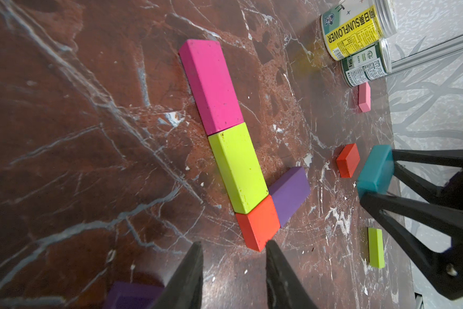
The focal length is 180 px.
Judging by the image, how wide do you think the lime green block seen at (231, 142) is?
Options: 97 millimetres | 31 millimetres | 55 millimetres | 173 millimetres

31 millimetres

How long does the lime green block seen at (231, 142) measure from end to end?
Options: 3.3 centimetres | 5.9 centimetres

5.9 centimetres

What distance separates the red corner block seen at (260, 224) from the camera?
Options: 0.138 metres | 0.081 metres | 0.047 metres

0.138 metres

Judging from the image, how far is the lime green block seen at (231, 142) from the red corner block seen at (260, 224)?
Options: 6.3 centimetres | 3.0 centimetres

6.3 centimetres

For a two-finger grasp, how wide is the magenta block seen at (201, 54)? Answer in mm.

31 millimetres

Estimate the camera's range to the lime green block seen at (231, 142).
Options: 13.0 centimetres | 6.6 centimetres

13.0 centimetres

